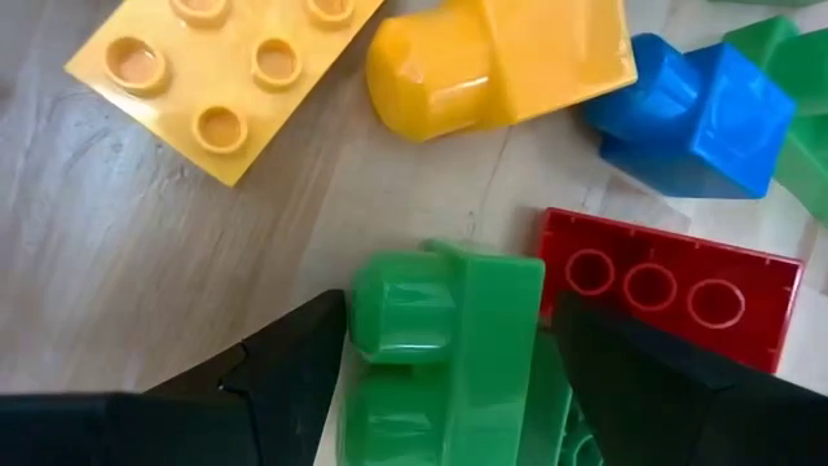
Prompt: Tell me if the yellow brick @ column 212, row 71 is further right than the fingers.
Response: No.

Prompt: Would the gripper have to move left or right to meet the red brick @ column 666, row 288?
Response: Right.

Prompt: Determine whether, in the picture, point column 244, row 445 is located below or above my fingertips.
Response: Below.

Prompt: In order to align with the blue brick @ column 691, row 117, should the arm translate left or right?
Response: Right.

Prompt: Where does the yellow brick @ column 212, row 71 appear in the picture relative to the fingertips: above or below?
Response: Above.

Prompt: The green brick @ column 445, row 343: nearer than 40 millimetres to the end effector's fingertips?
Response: Yes.

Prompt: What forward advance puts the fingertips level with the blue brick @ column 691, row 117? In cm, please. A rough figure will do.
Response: Around 2 centimetres.

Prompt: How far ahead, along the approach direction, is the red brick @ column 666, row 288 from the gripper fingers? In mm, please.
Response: Around 6 millimetres.

